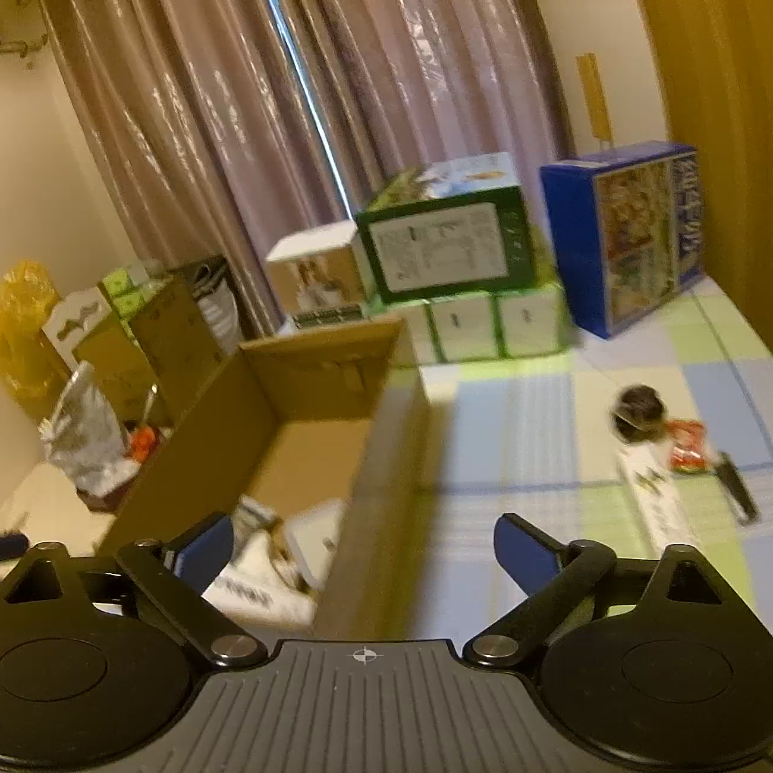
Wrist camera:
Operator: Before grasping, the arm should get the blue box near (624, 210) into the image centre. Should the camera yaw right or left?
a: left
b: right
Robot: b: right
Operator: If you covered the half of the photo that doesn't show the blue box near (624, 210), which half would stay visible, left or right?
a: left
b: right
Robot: b: right
